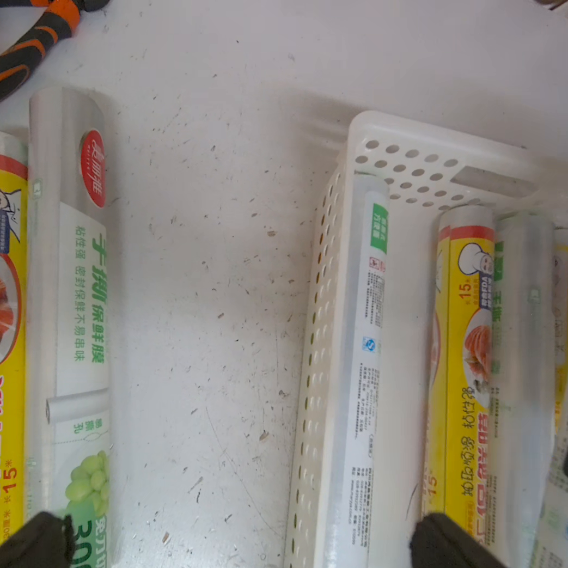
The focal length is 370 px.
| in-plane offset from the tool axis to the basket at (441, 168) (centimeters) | right: 14; up: 6 |
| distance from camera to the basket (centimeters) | 26 |
